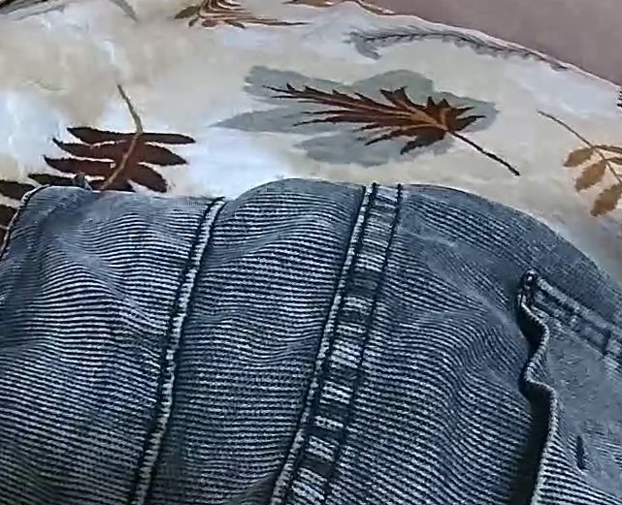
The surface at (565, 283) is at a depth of 6.3 inches.
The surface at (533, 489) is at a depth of 4.2 inches.
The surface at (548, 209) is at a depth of 10.4 inches.
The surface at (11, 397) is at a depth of 4.5 inches.
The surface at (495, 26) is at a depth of 21.8 inches.
